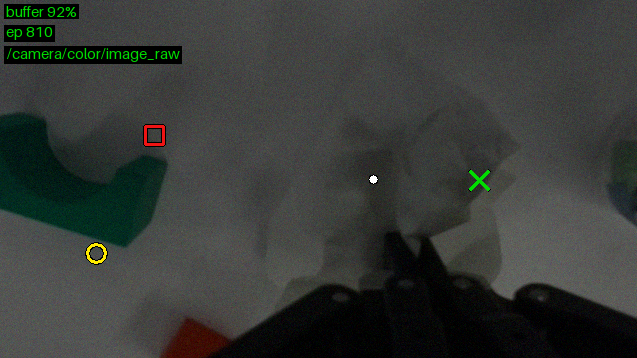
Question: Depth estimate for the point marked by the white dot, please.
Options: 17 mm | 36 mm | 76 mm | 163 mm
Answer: 163 mm

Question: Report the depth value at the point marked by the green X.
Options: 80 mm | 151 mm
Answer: 151 mm

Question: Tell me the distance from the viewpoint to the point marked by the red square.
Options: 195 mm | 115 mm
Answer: 195 mm

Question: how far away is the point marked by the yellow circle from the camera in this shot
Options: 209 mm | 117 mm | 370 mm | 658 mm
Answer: 209 mm

